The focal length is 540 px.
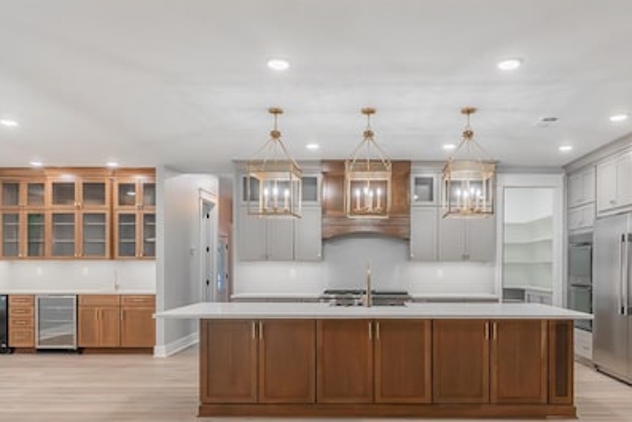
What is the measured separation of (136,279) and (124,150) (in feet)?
7.66

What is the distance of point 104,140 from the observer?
6.34m

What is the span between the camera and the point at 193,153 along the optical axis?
694 centimetres

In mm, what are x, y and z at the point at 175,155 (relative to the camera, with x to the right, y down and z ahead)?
(-1706, -672, 7044)

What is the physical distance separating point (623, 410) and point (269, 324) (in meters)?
3.10

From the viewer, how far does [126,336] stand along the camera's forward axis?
303 inches

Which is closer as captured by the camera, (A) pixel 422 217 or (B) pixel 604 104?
(B) pixel 604 104

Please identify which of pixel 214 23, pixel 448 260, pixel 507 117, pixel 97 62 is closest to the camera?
pixel 214 23

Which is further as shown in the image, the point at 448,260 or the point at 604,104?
the point at 448,260

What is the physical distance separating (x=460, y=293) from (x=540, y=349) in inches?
121

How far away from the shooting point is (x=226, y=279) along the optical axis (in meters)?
11.0

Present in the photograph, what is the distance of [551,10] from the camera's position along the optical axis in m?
2.76

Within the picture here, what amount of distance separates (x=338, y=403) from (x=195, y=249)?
496 centimetres

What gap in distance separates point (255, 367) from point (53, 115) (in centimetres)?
295

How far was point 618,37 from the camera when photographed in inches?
120

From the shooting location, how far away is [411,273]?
7.37 m

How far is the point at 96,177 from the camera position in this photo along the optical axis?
26.8 ft

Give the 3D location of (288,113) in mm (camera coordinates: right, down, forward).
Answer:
(-218, -846, 4905)

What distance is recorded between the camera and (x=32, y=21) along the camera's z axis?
128 inches

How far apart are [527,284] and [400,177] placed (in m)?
2.57

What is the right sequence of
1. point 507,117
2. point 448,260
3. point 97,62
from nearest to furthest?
point 97,62 → point 507,117 → point 448,260

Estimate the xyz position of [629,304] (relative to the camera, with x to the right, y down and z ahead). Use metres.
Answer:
(3.15, 0.94, 5.04)

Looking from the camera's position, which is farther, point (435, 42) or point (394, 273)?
point (394, 273)
